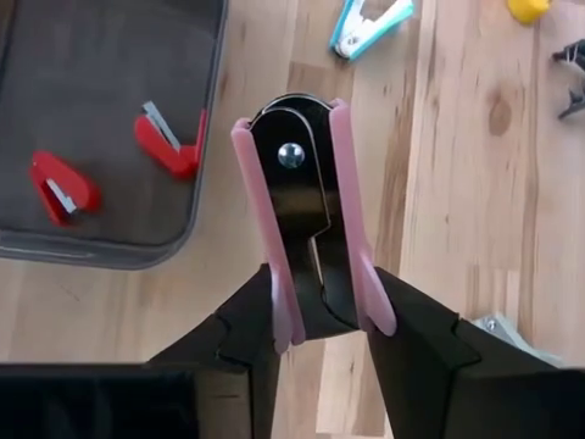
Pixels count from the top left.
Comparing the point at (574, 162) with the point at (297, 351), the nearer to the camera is the point at (297, 351).
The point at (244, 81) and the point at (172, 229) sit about 10.5 centimeters from each other.
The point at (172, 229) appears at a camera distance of 23.4 centimeters.
